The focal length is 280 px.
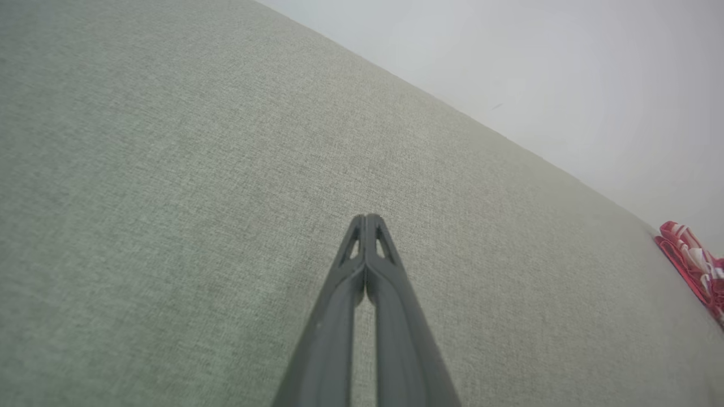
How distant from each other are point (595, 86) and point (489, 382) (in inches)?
26.12

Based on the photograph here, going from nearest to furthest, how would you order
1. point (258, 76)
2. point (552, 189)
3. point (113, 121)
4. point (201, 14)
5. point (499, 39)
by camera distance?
point (113, 121)
point (258, 76)
point (201, 14)
point (552, 189)
point (499, 39)

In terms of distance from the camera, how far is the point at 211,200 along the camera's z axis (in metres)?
0.148

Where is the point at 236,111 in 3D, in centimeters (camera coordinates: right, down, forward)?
(-9.0, -7.5, 19.2)

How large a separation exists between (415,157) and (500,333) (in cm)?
15.4

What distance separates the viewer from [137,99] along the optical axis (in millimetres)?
164

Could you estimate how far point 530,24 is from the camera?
49.0cm

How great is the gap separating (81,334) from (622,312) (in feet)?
1.287

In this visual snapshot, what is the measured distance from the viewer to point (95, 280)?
0.364ft

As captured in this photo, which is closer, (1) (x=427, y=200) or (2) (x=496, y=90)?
(1) (x=427, y=200)

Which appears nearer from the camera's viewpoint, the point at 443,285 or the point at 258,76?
the point at 443,285

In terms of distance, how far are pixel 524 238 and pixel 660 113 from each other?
622mm

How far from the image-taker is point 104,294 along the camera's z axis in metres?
0.110

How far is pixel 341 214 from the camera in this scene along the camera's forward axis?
0.178 metres

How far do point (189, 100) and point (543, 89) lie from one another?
2.133ft

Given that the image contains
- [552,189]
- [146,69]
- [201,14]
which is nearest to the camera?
[146,69]

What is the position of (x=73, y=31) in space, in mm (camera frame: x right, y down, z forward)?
(-211, -134, 179)

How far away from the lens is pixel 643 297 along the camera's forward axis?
0.943 ft

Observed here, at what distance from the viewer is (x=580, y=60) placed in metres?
0.513

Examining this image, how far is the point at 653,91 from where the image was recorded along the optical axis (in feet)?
1.716

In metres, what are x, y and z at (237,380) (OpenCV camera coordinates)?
(-0.054, 0.071, 0.115)

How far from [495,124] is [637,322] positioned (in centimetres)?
48.0

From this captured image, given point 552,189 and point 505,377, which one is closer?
point 505,377
